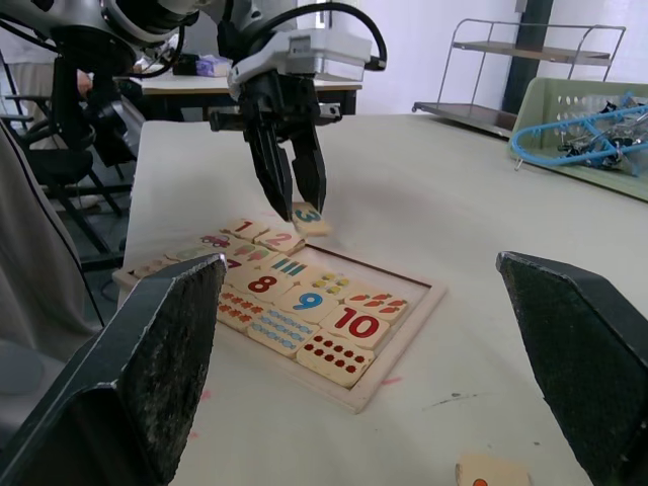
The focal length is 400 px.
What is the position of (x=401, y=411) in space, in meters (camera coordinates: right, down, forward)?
(0.036, 0.079, 0.183)

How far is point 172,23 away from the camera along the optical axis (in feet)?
1.076

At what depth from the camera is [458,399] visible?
19.0 cm

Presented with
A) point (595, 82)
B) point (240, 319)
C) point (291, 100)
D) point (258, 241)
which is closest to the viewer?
point (240, 319)

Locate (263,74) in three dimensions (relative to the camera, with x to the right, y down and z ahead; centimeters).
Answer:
(-4.2, -11.8, 27.8)

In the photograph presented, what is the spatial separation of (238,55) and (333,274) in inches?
6.96

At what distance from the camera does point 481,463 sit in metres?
0.158

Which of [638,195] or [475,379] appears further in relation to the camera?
[638,195]

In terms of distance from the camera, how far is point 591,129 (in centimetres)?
52.1

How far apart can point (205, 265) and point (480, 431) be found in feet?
0.491

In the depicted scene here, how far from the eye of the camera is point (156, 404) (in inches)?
2.54

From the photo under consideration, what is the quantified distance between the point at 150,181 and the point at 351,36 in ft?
1.105

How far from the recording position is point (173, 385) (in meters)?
0.071

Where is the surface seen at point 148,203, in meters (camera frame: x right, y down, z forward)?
(-0.183, -0.041, 0.415)

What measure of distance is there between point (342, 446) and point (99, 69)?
15.44 inches

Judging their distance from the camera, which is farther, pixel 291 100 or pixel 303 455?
pixel 291 100

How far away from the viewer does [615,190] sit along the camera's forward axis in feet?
1.494

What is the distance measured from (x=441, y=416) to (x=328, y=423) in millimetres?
52

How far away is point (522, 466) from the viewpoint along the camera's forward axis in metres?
0.158

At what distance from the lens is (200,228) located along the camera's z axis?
1.183 feet

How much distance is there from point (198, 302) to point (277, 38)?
224mm

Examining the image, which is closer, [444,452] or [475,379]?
[444,452]

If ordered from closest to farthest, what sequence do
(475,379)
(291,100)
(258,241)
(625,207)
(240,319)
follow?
(475,379), (240,319), (291,100), (258,241), (625,207)
